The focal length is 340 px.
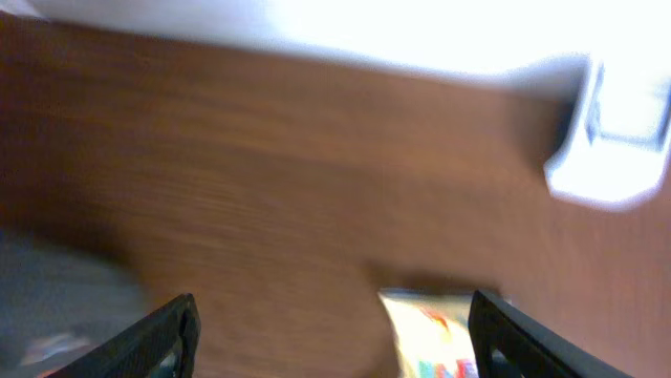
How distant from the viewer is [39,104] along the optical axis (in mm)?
468

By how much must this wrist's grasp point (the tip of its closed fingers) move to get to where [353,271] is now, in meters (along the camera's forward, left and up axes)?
(0.289, -0.020, -0.058)

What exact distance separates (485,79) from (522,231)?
202 mm

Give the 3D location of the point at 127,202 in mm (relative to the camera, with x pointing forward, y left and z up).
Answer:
(420, 260, -15)

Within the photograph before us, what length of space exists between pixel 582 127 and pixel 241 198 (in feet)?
1.25

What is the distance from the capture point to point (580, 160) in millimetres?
353

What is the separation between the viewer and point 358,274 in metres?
0.38

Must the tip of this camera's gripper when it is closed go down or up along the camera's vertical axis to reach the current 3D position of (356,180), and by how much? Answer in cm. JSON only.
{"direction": "up", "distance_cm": 4.6}

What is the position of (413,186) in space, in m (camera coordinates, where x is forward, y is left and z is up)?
(0.409, -0.092, 0.004)

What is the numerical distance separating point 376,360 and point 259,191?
23.2 centimetres

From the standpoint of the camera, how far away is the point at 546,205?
1.296 ft

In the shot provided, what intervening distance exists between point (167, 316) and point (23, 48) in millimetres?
636

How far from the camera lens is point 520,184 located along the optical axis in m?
0.40

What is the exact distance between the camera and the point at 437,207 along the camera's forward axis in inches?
15.76

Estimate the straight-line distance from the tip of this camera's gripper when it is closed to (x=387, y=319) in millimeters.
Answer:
298

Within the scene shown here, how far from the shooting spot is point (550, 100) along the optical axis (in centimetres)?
43.2

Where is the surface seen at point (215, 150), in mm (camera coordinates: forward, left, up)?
(435, 155, 50)

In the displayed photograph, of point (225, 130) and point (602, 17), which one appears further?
point (225, 130)

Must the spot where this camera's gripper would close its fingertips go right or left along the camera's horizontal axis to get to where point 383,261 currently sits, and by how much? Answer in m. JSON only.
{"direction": "right", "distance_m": 0.053}

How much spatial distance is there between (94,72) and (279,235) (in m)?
0.36

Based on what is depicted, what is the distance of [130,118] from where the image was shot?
455 millimetres

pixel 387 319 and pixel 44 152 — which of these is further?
pixel 44 152

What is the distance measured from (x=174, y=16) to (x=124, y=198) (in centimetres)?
25.1

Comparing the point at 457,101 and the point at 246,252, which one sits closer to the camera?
the point at 246,252

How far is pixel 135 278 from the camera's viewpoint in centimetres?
39.3
